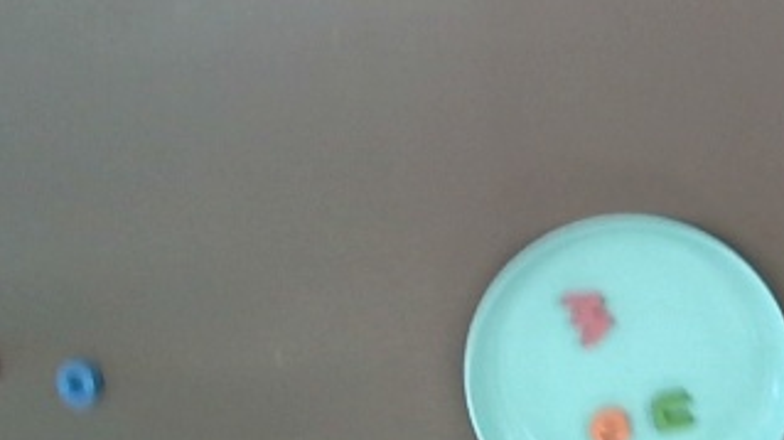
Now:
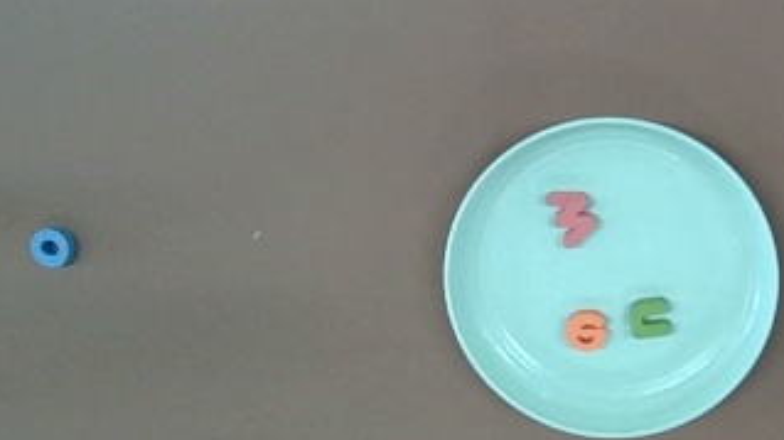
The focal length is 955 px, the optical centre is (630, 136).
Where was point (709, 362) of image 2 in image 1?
out of view
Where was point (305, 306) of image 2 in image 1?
[330, 423]
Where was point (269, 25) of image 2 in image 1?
[280, 151]
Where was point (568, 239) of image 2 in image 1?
[585, 339]
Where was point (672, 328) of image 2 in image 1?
[693, 421]
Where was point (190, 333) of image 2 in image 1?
out of view
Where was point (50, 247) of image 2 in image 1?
[76, 384]
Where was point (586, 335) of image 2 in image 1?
[609, 434]
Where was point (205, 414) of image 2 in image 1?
out of view
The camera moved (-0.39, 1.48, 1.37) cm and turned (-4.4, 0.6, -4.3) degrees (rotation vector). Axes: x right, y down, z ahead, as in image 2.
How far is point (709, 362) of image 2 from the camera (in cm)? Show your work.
Match in image 1: out of view, so can't triangulate
Estimated depth ≈ 58.3 cm
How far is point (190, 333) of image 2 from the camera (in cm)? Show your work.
Match in image 1: out of view, so can't triangulate
Estimated depth ≈ 60.8 cm
